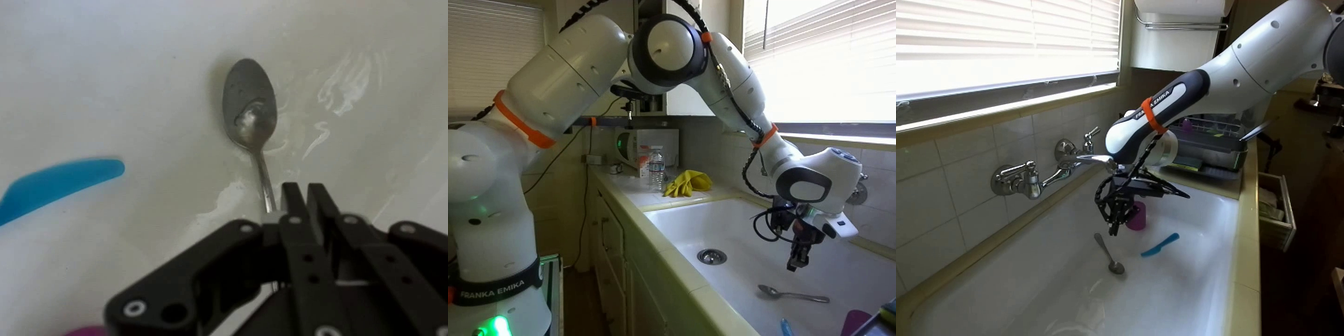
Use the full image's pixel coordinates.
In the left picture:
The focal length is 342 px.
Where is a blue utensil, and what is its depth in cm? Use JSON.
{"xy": [33, 202], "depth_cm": 22.7}
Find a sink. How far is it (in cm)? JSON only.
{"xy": [52, 71], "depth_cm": 22.1}
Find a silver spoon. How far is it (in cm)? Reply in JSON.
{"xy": [250, 109], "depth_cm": 24.8}
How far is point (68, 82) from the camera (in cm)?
22.4
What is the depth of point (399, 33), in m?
0.275
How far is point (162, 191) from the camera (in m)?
0.248
